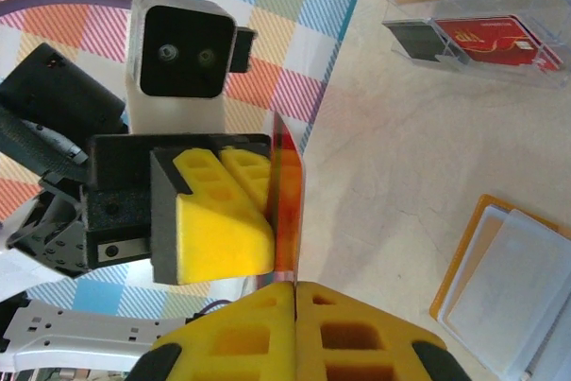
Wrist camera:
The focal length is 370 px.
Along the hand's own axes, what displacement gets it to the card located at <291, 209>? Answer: Left 0 centimetres, up 2 centimetres and forward 2 centimetres
